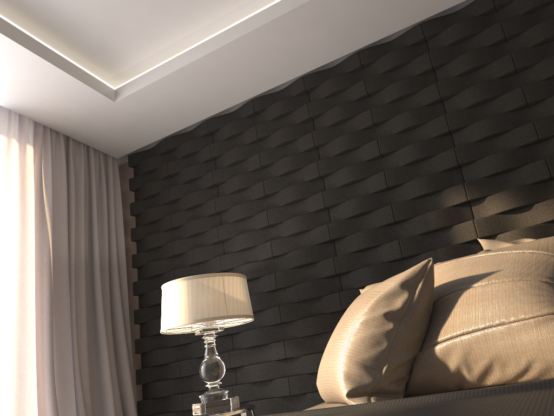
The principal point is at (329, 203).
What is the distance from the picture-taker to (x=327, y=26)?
266 cm

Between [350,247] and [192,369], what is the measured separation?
1.31 meters

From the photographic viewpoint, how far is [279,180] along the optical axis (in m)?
3.01

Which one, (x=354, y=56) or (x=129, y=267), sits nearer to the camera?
(x=354, y=56)

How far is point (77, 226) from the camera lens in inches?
127

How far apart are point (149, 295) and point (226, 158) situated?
3.59 ft

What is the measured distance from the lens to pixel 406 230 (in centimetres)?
257

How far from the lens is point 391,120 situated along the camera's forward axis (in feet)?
8.94

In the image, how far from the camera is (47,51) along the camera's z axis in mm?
2576

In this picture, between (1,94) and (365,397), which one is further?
(1,94)

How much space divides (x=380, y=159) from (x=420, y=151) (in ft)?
0.83

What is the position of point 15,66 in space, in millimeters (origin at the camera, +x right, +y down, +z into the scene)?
(-1686, -732, 2558)

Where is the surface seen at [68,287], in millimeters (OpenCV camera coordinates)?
(-1611, 520, 2944)

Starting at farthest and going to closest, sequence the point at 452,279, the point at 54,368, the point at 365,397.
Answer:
1. the point at 54,368
2. the point at 452,279
3. the point at 365,397

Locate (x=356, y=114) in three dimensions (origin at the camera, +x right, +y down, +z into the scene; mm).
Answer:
(165, -533, 2844)

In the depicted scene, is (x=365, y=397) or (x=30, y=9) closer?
(x=365, y=397)

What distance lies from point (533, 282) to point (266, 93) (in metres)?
2.43

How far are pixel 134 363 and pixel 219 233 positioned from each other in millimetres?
1154

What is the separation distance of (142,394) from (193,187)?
57.5 inches

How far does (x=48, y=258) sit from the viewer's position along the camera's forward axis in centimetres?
284

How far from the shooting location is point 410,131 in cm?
268

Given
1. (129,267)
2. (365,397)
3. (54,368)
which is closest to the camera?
(365,397)

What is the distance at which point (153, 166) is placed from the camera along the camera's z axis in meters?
3.55
